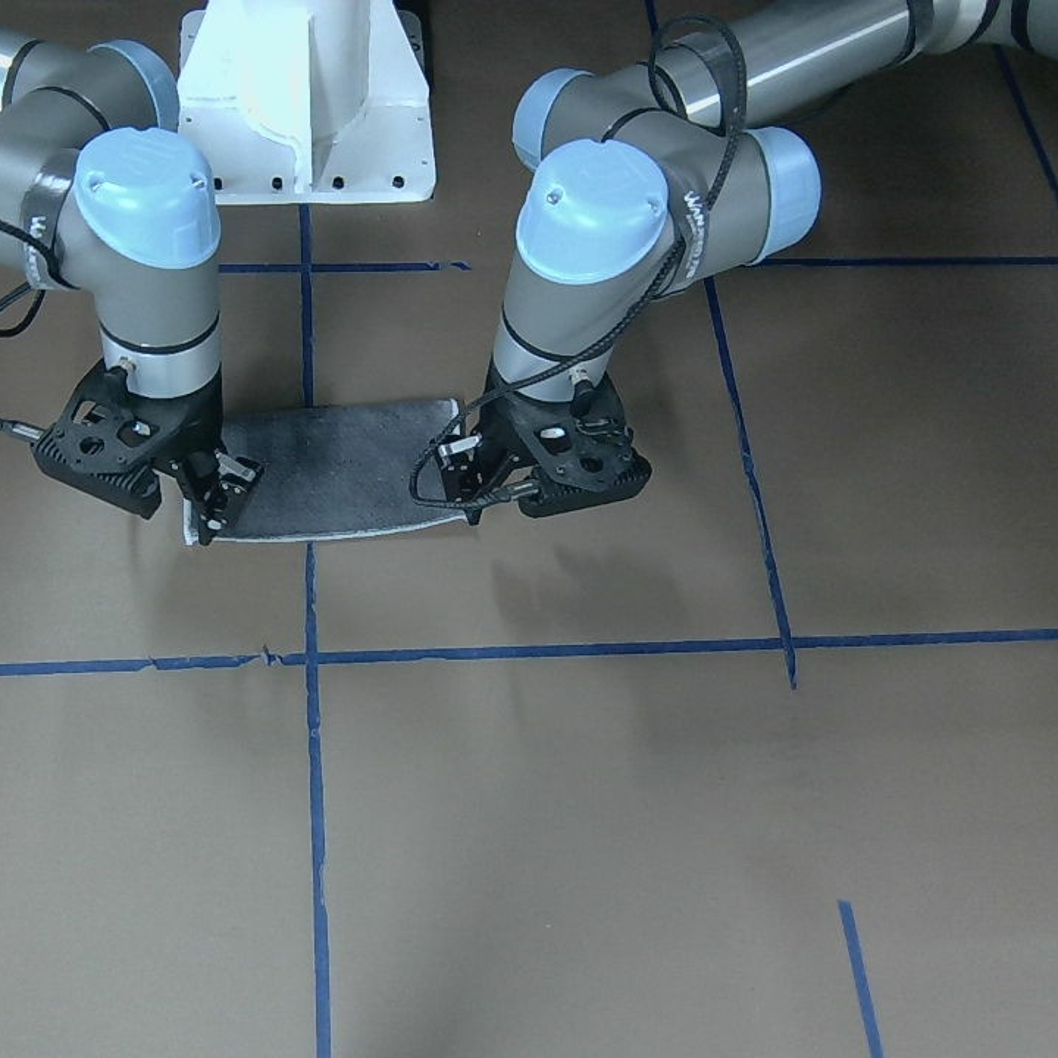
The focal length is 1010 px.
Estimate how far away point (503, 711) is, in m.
0.819
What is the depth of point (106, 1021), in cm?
72.2
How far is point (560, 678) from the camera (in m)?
0.837
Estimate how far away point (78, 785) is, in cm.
78.4
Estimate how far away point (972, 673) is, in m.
0.850
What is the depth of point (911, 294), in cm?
101.5
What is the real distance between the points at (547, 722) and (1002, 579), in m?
0.432
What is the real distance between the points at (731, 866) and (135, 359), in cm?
57.6
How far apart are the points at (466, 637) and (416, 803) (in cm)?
14.4
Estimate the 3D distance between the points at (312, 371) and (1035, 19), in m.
0.620
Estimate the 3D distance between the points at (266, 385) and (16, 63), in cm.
34.7
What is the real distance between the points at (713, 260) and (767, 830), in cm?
44.9
